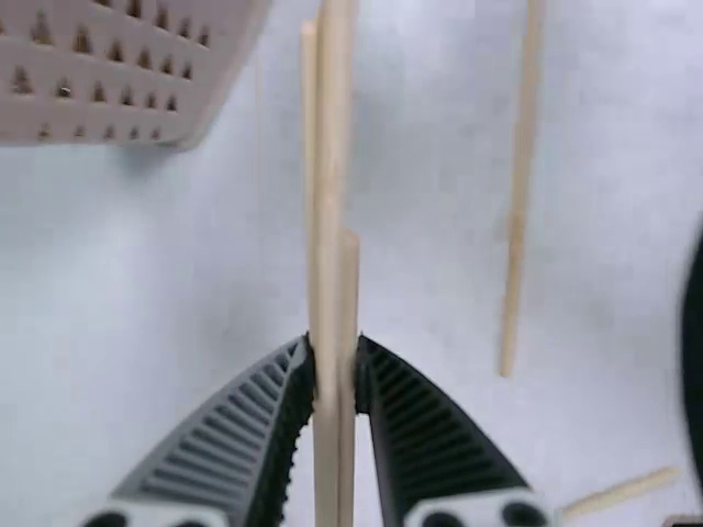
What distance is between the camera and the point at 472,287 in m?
0.231

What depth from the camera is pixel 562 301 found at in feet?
0.749

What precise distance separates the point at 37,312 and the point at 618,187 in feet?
0.950

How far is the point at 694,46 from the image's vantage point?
0.188 metres

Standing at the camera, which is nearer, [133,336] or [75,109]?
[75,109]

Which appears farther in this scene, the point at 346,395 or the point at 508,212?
the point at 508,212

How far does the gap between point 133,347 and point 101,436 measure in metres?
0.066

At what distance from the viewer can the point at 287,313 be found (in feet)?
0.810

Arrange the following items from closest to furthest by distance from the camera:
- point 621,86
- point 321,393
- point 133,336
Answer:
point 321,393
point 621,86
point 133,336

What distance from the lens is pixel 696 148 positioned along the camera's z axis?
201 mm

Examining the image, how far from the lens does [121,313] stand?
260 millimetres

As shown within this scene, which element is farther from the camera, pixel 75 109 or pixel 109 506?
pixel 75 109

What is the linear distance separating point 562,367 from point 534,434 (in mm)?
41

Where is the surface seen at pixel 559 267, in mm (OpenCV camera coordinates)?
(97, 4, 223)

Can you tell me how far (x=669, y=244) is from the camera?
0.216 m

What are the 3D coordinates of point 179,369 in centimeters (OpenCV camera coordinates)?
(-8.6, 5.9, 26.7)

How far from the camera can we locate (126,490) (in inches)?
3.32

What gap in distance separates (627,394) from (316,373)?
7.31 inches

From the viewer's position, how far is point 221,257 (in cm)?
24.1

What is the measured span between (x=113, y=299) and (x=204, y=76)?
12.4cm

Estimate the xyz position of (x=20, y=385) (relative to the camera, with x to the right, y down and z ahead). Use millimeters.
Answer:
(-183, 73, 287)

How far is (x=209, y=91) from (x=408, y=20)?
87 mm

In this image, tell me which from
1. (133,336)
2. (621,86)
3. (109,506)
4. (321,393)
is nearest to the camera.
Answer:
(109,506)
